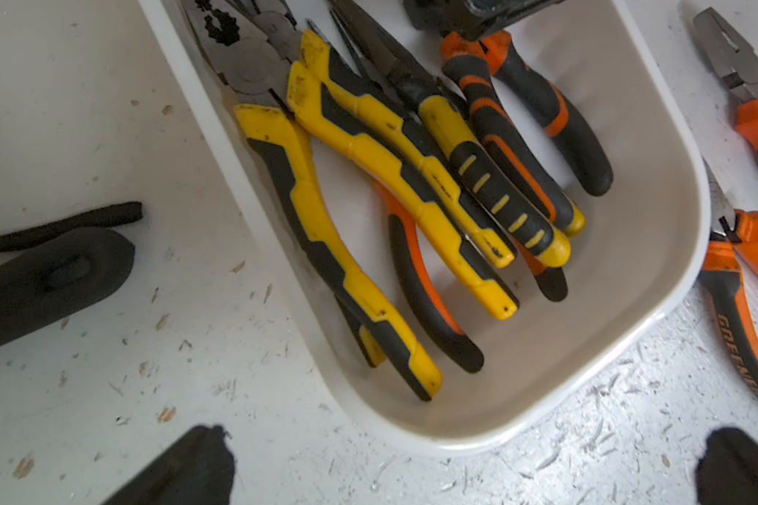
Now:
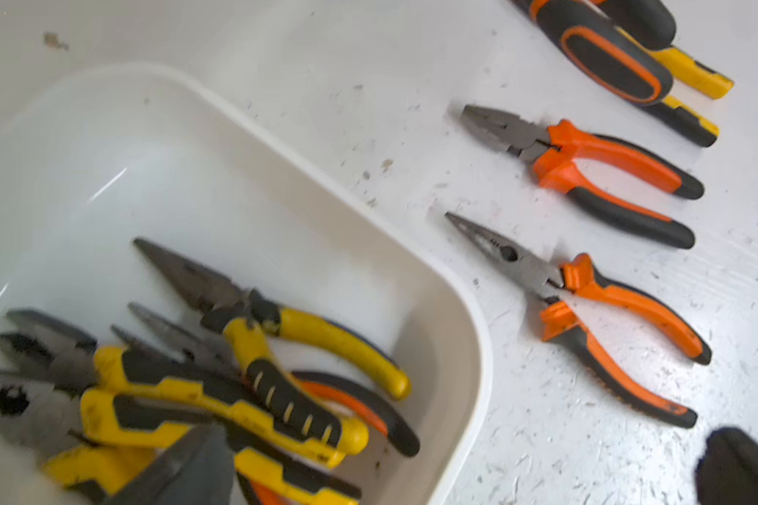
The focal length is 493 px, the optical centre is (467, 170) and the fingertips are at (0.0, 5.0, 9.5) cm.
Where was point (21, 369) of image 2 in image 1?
[233, 4]
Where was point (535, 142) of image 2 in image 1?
[757, 83]
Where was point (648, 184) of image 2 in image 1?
out of view
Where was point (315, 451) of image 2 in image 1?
[491, 243]
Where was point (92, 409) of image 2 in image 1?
[301, 81]
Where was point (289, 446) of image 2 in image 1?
[467, 225]
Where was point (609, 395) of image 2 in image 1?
[725, 352]
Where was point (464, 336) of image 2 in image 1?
[673, 211]
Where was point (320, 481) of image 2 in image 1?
[488, 272]
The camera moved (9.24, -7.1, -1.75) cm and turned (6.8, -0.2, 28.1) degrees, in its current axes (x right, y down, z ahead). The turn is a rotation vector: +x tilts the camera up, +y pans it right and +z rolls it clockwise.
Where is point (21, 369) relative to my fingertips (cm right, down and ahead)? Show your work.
Same point in image 1: (233, 4)
Lens distortion: small
With the camera's turn undone = (233, 4) rotated by (-6.8, 0.2, -28.1) degrees = (203, 190)
Parallax in x = 203 - 21 = 182 px
Pixels from centre = 203 - 467 = -264 px
Depth = (focal length · move right - pixels from centre · move ahead) / parallax = (493 · 9.24 - (-264) · (-1.75)) / 182 = (4555.32 - 462) / 182 = 4093.32 / 182 = 22.5 cm
Right of the camera ≈ -20.4 cm
Down from the camera ≈ 8.6 cm
From the fingertips = (right, down, depth) - fingertips = (-20.4, 8.6, 22.5) - (0.0, 5.0, 9.5) = (-20.4, 3.6, 13.0) cm
Would closing now pinch that exact spot? no
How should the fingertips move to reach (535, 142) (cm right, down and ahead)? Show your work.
Same point in image 1: (757, 83)
Lens distortion: small
With the camera's turn undone = (757, 83) rotated by (-6.8, 0.2, -28.1) degrees = (691, 17)
Parallax in x = 691 - 535 = 156 px
Pixels from centre = 691 - 467 = 224 px
Depth = (focal length · move right - pixels from centre · move ahead) / parallax = (493 · 9.24 - 224 · (-1.75)) / 156 = (4555.32 - (-392)) / 156 = 4947.32 / 156 = 31.7 cm
Right of the camera = (x - centre x) · depth / focal length = (535 - 467) · 31.7 / 493 = 4.4 cm
Down from the camera = (y - centre y) · depth / focal length = (142 - 170) · 31.7 / 493 = -1.8 cm
From the fingertips = (right, down, depth) - fingertips = (4.4, -1.8, 31.7) - (0.0, 5.0, 9.5) = (4.4, -6.8, 22.2) cm
Would closing now pinch that exact spot? no
